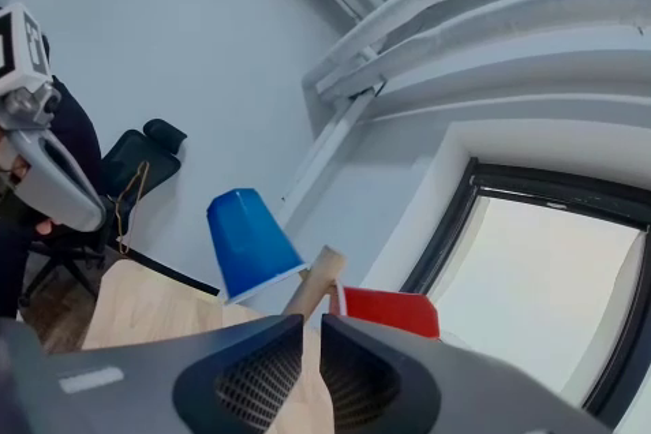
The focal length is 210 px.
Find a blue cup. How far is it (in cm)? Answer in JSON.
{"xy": [257, 254], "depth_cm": 13.0}
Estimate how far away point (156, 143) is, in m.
1.130
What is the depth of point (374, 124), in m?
1.380
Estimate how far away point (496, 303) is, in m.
0.604
